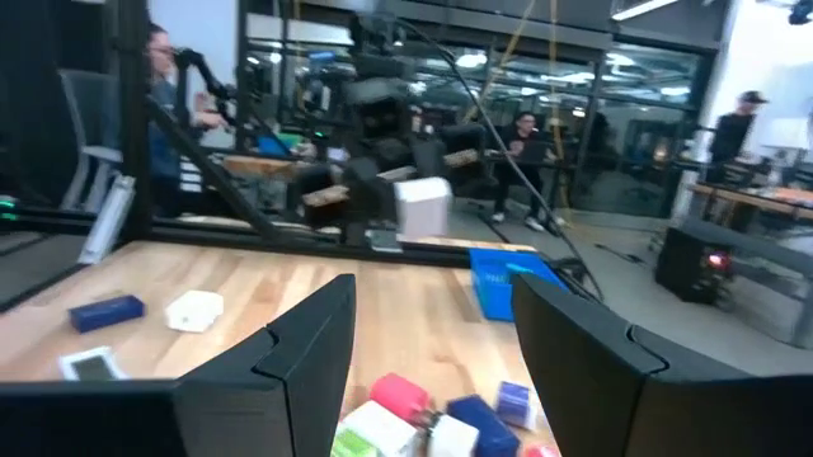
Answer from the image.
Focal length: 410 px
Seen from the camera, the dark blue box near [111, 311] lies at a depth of 441mm.
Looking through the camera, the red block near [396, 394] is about 343mm away.
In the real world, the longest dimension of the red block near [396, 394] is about 46mm.
